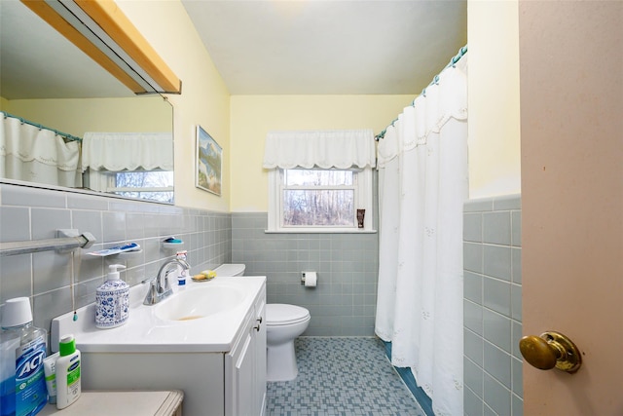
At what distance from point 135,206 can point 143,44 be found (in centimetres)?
63

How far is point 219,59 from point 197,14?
393 mm

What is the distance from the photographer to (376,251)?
2254 mm

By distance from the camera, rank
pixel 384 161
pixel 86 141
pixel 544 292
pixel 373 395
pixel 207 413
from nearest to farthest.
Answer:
pixel 544 292 < pixel 207 413 < pixel 86 141 < pixel 373 395 < pixel 384 161

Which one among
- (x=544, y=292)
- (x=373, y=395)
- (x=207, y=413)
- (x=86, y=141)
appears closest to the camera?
(x=544, y=292)

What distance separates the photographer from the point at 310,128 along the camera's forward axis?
2.28 meters

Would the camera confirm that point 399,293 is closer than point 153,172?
No

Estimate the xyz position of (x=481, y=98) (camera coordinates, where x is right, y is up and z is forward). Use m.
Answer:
(0.62, 0.40, 0.89)

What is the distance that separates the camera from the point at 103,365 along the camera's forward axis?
62 cm

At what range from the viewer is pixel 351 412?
1.38 metres

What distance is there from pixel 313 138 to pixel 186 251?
4.80 ft

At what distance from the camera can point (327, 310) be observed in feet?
7.33

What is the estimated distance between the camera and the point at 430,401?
134 cm

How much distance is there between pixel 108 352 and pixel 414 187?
5.18ft

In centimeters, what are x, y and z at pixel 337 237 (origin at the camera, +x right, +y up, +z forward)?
(24, -27, 225)

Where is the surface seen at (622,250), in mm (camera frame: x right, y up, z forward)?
(398, -55, 309)

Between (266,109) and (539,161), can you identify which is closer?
(539,161)

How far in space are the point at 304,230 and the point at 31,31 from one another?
74.6 inches

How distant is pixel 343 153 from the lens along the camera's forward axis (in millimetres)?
2225

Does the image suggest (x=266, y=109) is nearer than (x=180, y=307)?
No

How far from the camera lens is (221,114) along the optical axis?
2037mm

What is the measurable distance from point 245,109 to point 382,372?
2453mm

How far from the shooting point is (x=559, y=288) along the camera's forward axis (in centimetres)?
39
